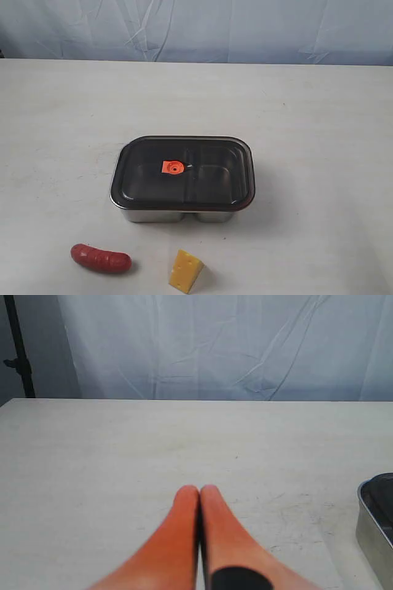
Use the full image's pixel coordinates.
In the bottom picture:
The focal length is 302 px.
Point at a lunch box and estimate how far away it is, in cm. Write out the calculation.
Location: (375, 531)
Edges: (374, 477), (374, 571)
Size in the image = 571 − 477 = 94 px
Physical size ≈ 9.9 cm
Distance from the camera = focal length × physical size / size in the image = 302 × 9.9 / 94 = 31.8 cm
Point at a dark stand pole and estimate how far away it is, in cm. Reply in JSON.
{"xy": [18, 351], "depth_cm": 68.5}
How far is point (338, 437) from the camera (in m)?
0.55
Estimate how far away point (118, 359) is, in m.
0.72
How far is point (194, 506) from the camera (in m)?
0.10
